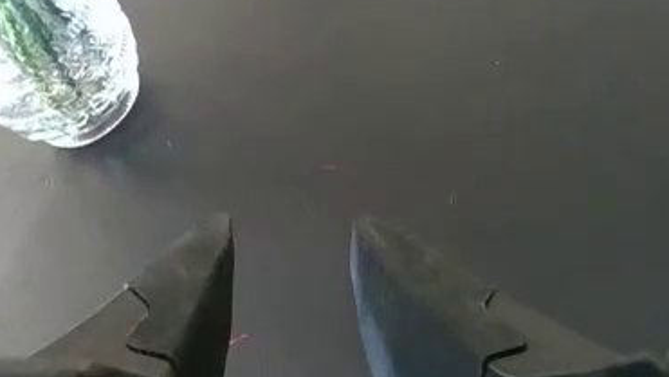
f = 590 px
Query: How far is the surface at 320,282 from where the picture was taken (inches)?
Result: The surface at 320,282 sits about 7.6 inches away.
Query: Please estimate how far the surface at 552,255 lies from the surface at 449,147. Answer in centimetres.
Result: Roughly 4.9 centimetres.
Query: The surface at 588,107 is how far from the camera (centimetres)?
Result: Approximately 20.8 centimetres.
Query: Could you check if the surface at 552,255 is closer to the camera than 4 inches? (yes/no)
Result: No
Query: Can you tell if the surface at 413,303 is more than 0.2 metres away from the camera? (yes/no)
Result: No
